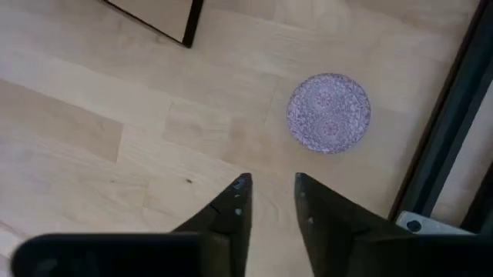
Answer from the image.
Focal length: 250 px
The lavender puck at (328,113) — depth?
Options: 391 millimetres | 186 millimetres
186 millimetres

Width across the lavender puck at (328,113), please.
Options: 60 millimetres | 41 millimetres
60 millimetres

